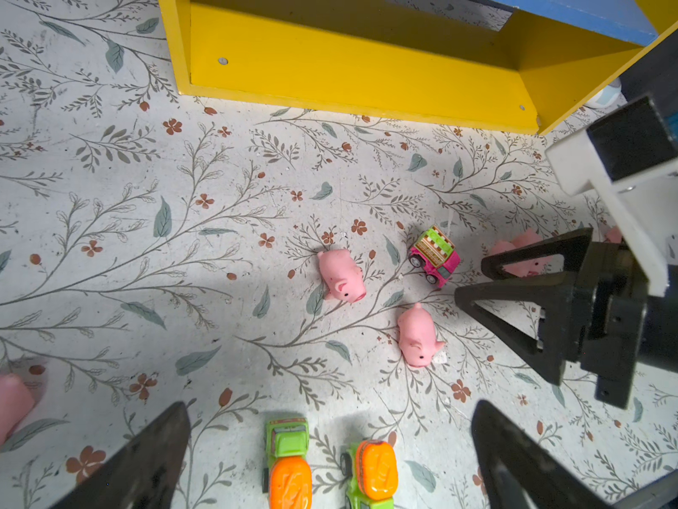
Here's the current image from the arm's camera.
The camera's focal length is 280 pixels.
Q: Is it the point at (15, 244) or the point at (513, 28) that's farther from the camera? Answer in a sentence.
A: The point at (513, 28) is the farther one.
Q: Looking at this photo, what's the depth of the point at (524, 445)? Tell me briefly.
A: Maybe 7 cm.
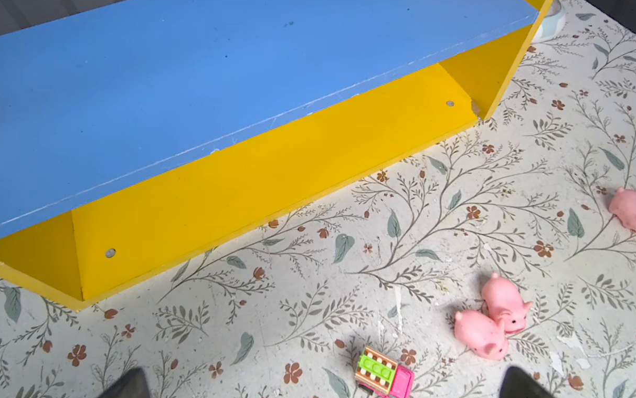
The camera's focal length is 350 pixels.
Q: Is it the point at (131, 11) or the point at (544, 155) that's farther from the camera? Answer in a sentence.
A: The point at (544, 155) is the farther one.
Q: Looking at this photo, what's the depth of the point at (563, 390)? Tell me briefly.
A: Maybe 31 cm.
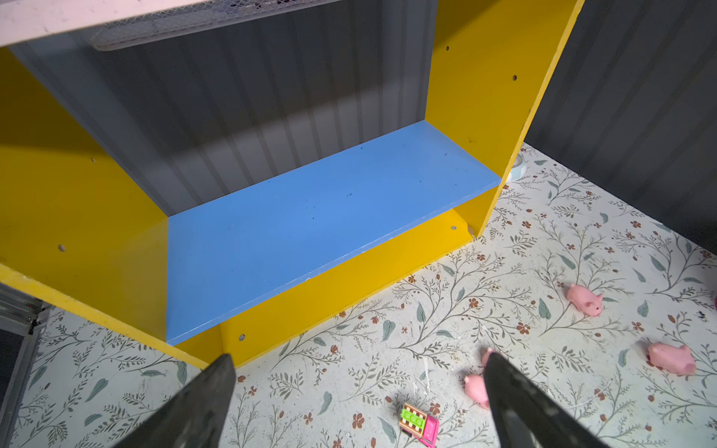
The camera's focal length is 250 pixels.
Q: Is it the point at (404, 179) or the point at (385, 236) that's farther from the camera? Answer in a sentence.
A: The point at (404, 179) is the farther one.
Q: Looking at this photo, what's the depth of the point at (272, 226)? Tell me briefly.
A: Maybe 37 cm.
